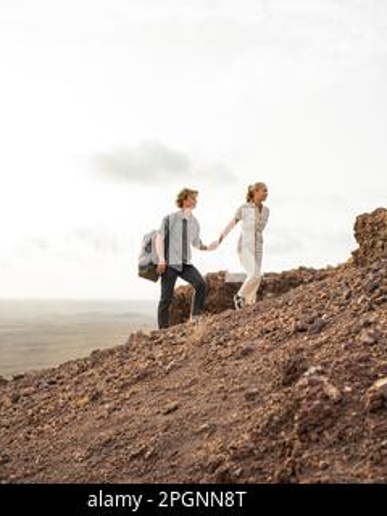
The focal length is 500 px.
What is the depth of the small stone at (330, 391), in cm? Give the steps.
Edge pixels: (321, 381), (342, 396)
Physical size: about 18.7 cm
Size in pixels = sqrt((342 - 321)^2 + (396 - 381)^2) = 26 px
Distance = focal length * physical size / size in pixels = 500 * 18.7 / 26 = 359.6 cm
